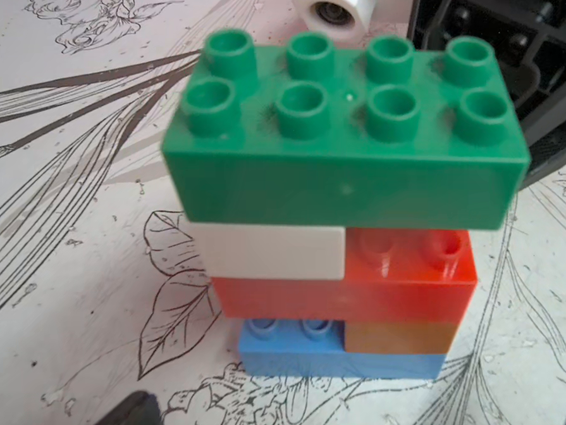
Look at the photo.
is the camera less than 10 centimetres away from pixel (111, 230)
No.
is the camera less than 20 centimetres away from pixel (300, 208)
Yes.
is the camera less than 6.2 centimetres away from pixel (174, 396)
No.
is the camera less than 6 centimetres away from pixel (257, 223)
No.
is the camera less than 50 centimetres away from pixel (13, 237)
Yes.
